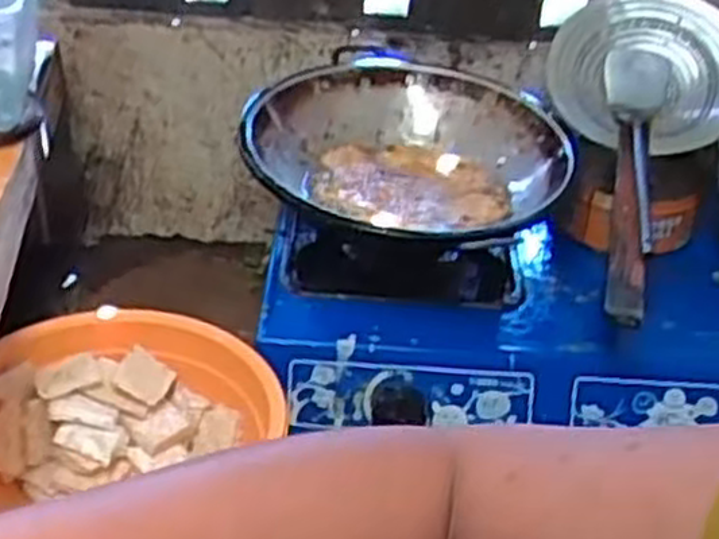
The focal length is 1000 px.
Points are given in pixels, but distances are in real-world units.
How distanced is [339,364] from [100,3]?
21.21 inches

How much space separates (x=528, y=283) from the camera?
0.96m

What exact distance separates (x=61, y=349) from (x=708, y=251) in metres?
0.63

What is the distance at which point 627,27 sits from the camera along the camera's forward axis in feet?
3.63

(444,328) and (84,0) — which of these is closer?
(444,328)

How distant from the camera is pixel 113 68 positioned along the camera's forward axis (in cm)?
115.6

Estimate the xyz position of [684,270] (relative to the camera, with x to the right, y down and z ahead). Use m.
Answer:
(0.316, 0.001, 0.986)

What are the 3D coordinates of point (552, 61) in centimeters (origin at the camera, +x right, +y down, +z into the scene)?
(21.9, -23.7, 114.8)

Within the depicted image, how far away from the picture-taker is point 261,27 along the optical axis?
1118 millimetres

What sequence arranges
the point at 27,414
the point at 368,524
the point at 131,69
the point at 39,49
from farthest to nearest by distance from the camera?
the point at 131,69 > the point at 39,49 > the point at 27,414 > the point at 368,524

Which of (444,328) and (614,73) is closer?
(444,328)

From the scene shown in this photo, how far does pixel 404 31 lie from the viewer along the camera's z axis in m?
1.15

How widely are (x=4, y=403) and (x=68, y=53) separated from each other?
0.48 m

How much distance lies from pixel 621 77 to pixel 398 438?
773mm

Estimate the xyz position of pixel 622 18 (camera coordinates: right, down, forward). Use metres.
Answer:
(0.287, -0.275, 1.105)

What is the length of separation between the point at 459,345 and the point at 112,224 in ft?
1.84

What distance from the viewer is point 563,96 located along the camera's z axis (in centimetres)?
111.6

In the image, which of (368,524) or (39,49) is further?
(39,49)

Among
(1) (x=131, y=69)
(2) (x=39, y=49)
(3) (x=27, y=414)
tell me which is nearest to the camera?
(3) (x=27, y=414)

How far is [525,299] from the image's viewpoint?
93.6 centimetres

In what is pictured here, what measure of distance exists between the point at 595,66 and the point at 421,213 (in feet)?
1.07

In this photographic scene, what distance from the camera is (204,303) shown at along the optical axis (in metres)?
1.13

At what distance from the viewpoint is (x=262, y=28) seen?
3.670ft
